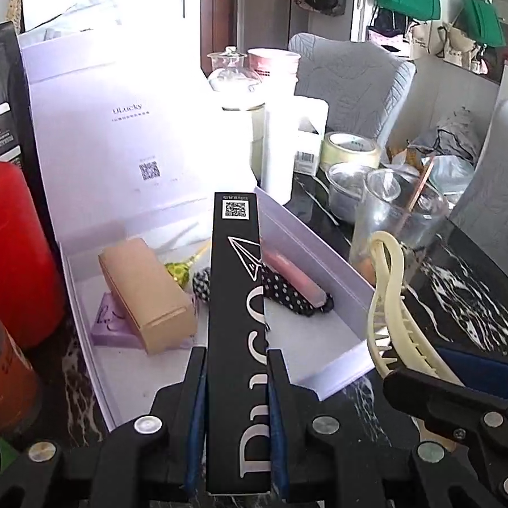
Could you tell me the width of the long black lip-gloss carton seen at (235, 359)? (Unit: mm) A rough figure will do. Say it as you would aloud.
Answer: Nineteen millimetres.
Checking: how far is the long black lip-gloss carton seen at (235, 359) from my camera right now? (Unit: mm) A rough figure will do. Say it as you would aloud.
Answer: One hundred six millimetres.
